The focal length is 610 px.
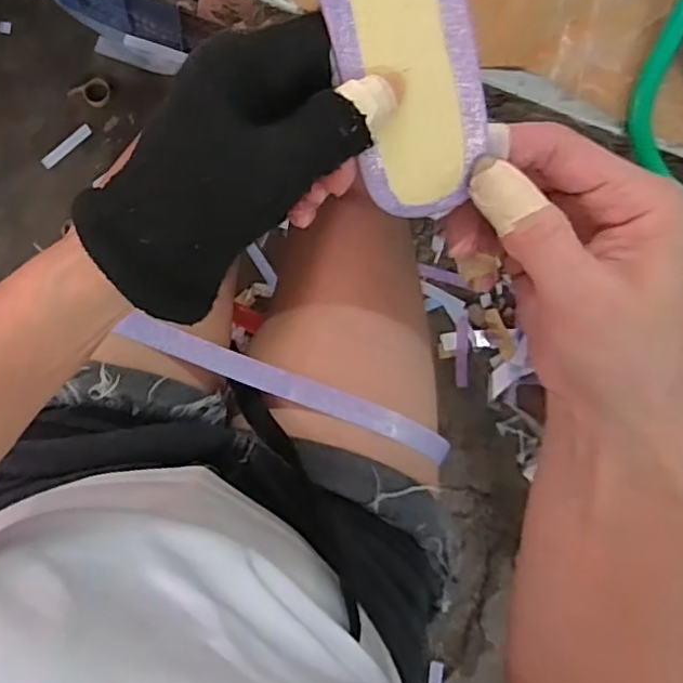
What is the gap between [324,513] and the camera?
16.36 inches

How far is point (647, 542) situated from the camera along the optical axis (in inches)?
10.76

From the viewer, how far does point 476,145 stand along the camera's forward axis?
8.50 inches

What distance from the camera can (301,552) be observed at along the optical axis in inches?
14.71

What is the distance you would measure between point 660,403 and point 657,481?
1.35 inches

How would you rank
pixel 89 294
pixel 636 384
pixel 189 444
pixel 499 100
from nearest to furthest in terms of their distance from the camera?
pixel 89 294, pixel 636 384, pixel 499 100, pixel 189 444

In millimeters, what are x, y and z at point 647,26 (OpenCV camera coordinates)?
(156, -167, 329)

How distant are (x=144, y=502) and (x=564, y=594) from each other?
8.02 inches

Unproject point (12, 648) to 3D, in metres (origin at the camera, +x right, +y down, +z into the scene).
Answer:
(-0.099, 0.089, 0.188)

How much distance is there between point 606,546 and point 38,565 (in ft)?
0.740

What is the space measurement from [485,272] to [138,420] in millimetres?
248

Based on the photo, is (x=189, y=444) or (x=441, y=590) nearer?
(x=189, y=444)

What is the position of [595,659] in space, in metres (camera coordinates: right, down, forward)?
(0.094, 0.119, 0.301)

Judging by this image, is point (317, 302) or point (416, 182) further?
point (317, 302)

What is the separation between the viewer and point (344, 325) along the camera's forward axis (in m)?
0.484

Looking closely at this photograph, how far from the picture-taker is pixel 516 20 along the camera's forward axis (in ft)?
1.044

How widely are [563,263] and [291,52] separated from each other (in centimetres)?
11.0

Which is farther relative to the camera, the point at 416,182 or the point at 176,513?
the point at 176,513

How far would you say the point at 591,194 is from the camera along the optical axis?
227 mm

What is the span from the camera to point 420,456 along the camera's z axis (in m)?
0.464

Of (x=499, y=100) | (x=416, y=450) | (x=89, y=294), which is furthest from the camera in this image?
(x=416, y=450)

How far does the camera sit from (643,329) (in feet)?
0.731

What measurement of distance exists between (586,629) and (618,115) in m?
0.239
